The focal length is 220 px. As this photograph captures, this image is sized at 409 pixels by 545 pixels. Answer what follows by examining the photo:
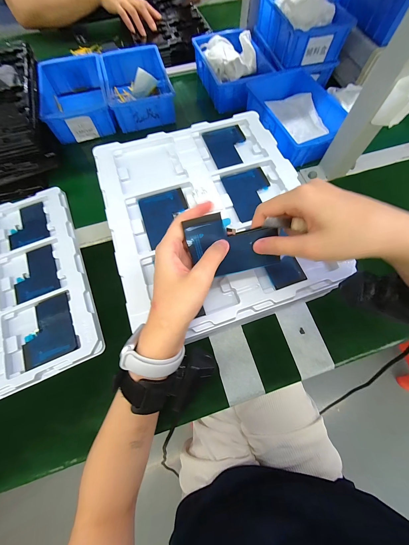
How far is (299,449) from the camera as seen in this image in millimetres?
404

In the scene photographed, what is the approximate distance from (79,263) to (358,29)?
0.722 metres

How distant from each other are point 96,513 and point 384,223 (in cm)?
36.5

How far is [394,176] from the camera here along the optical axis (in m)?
0.453

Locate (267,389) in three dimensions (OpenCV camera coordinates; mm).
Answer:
(86, 161, 298)

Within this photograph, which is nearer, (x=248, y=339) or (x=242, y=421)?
(x=248, y=339)

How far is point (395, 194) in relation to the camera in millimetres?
465

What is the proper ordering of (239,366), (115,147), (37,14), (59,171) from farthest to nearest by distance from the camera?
(37,14), (59,171), (115,147), (239,366)

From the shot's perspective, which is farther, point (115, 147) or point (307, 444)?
point (307, 444)

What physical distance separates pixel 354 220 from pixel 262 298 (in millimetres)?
126

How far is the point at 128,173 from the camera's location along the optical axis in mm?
342

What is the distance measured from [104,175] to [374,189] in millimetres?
578

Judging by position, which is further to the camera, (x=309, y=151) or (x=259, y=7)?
(x=259, y=7)

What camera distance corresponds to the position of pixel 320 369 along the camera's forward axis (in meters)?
0.304

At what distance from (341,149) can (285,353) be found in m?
0.363

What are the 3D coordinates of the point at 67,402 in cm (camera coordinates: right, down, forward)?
(-19.2, 18.2, 30.5)

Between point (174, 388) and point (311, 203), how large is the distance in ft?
0.724

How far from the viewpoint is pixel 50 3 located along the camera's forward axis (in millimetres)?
568

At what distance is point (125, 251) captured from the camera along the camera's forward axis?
0.286 meters

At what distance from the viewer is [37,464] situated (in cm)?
27.1

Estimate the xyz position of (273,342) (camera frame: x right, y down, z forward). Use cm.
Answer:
(10.1, 10.3, 32.0)

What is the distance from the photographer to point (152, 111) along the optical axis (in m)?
0.468

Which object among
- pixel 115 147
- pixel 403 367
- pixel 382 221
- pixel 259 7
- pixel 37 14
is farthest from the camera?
pixel 403 367
